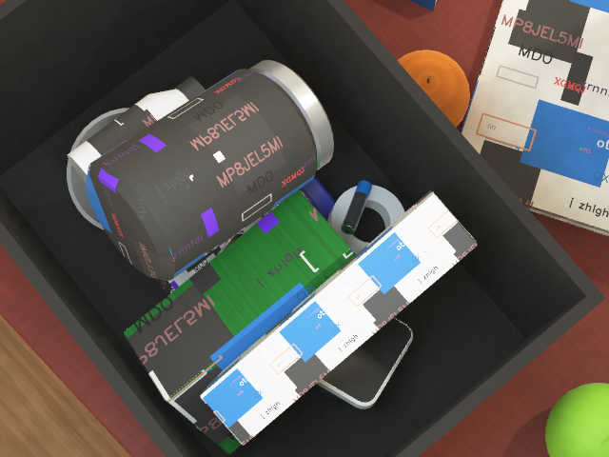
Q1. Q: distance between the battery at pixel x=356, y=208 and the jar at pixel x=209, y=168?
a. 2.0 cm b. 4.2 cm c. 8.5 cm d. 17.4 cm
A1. d

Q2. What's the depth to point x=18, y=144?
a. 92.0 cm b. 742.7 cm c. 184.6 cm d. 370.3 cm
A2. a

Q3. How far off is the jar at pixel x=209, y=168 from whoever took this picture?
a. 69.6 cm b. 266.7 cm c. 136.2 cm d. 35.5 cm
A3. a

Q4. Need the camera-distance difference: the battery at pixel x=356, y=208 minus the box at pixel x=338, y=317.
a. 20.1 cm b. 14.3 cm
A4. b

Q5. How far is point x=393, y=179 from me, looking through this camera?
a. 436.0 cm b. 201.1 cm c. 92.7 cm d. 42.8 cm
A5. c

